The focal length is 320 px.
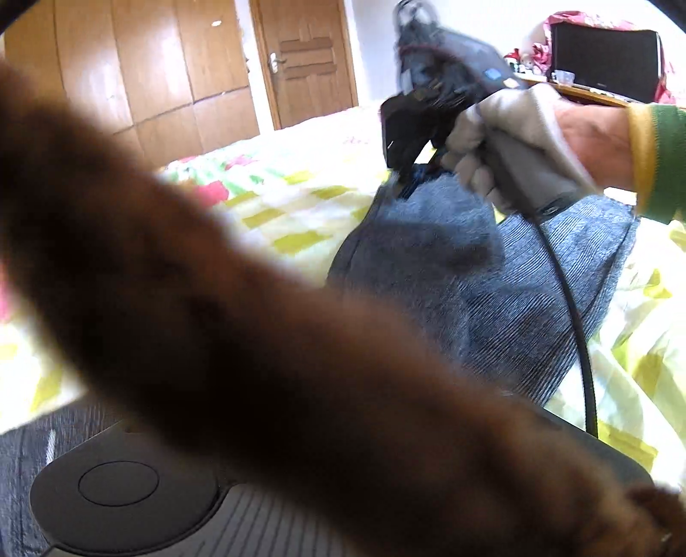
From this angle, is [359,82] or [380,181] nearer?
[380,181]

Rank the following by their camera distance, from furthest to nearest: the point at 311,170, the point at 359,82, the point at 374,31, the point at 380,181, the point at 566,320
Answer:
the point at 359,82
the point at 374,31
the point at 311,170
the point at 380,181
the point at 566,320

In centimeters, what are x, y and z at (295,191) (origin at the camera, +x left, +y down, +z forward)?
(7.4, -16.0, 47.2)

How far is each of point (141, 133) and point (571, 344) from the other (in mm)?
2327

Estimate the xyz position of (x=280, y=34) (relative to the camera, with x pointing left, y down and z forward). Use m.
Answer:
(0.559, -2.305, 2.090)

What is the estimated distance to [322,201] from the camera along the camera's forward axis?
427 millimetres

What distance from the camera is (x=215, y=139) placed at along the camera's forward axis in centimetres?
190.5

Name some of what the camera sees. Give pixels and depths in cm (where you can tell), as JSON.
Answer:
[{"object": "wooden wardrobe", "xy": [150, 63], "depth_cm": 136.7}, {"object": "checked bedspread", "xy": [291, 206], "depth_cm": 42.6}, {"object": "blurred brown fuzzy band", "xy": [257, 343]}, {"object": "black cable", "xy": [574, 308]}, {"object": "grey ribbed pants", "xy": [450, 278]}]

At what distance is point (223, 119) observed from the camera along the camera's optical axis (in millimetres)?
1862

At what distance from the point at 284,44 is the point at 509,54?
1.903 meters

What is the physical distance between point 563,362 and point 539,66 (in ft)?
6.130

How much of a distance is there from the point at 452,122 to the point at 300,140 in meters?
0.670

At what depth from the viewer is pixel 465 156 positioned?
225mm

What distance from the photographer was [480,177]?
0.217 meters

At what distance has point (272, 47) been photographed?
6.991 ft

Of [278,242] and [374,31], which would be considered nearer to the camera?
[278,242]

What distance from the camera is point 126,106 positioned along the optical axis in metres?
1.438

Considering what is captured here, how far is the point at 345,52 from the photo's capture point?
2.454 metres
